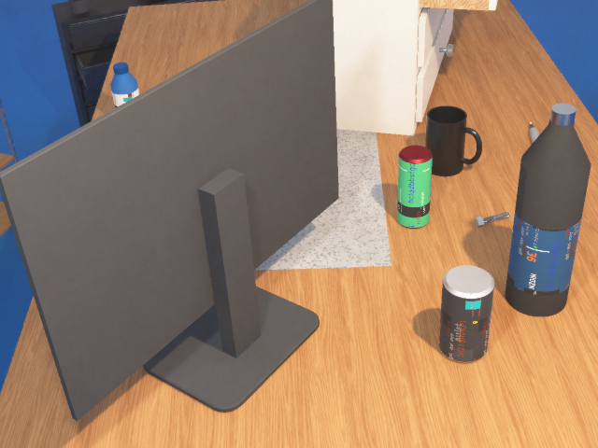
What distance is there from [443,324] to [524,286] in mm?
147

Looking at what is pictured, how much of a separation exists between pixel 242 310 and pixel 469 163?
0.58 m

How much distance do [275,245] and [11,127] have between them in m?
2.18

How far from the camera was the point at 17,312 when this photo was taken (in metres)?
2.19

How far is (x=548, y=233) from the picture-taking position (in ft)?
3.58

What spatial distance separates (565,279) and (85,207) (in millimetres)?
672

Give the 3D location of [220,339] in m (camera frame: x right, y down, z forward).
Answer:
(-0.111, 0.163, 1.161)

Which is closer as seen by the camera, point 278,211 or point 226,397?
point 226,397

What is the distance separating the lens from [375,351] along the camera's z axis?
1.14 metres

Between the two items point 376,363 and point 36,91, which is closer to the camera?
point 376,363

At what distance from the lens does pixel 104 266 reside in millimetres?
894

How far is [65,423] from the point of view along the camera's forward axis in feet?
3.49

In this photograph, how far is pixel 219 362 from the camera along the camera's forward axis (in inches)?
44.22

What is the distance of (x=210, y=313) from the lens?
1.21 m

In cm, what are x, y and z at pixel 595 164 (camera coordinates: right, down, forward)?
(53.9, -10.8, 149.5)

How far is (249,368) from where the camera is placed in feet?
3.65

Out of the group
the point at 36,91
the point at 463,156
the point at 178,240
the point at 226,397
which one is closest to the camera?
the point at 178,240
